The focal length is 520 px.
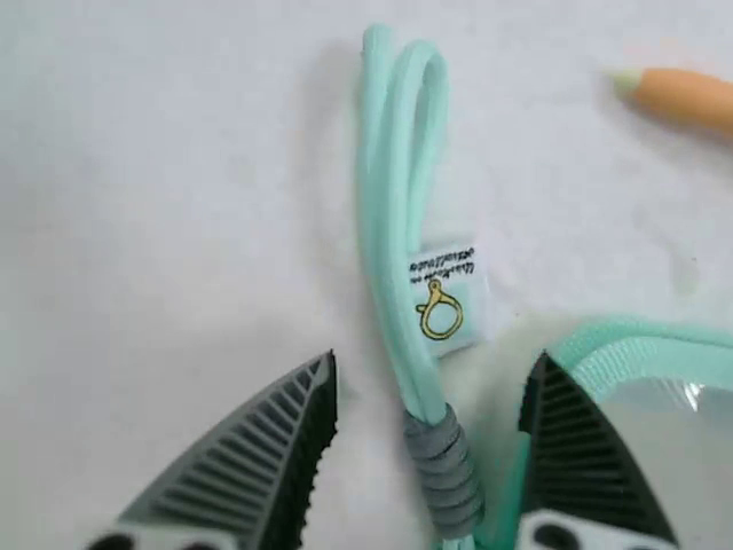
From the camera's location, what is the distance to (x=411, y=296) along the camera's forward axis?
0.142 m

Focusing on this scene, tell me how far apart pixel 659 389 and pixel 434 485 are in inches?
2.70

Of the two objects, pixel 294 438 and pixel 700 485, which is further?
pixel 700 485

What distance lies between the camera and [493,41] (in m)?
0.133

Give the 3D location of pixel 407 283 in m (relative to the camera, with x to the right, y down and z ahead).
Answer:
(0.011, 0.001, 0.139)

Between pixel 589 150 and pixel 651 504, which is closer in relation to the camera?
pixel 651 504

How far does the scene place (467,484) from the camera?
0.147 metres

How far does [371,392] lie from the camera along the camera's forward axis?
15.6cm

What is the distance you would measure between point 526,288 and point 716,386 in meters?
0.058

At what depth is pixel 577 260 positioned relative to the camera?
144mm

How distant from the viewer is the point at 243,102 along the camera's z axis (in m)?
0.141

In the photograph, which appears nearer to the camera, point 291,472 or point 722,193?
point 291,472

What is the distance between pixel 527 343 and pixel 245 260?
3.35 inches

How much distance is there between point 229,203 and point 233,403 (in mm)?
62

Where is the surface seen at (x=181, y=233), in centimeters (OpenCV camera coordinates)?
(-5.4, -1.3, 15.0)

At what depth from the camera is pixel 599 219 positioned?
0.459 ft

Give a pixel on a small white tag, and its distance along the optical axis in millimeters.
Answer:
(446, 300), 147 millimeters

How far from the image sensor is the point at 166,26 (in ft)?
0.458
